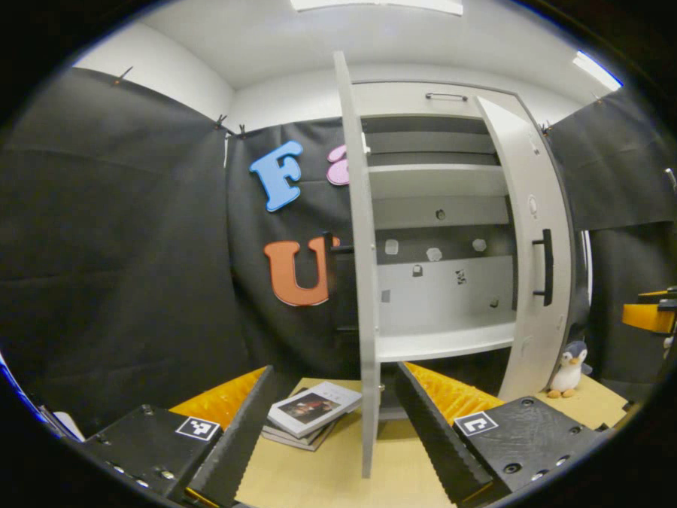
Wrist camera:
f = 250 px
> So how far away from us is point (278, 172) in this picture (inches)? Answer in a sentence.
Along the camera's viewing axis, point (278, 172) is 40.4 inches out.
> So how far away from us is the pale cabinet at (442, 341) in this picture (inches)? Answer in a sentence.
Along the camera's viewing axis, the pale cabinet at (442, 341) is 18.8 inches out.
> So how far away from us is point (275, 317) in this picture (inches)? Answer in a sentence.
Along the camera's viewing axis, point (275, 317) is 40.1 inches out.
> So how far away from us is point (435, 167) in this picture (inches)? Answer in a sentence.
Along the camera's viewing axis, point (435, 167) is 18.5 inches out.
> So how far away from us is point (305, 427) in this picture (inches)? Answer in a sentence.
Along the camera's viewing axis, point (305, 427) is 18.1 inches out.
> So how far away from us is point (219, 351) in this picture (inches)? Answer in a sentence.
Along the camera's viewing axis, point (219, 351) is 32.8 inches out.
